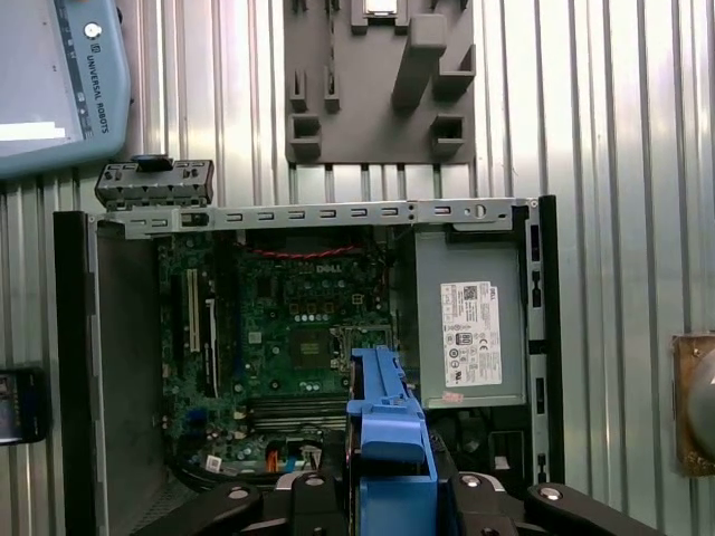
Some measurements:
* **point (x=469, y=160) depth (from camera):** 483mm
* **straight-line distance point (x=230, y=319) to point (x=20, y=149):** 282mm
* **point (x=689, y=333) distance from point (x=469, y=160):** 314mm
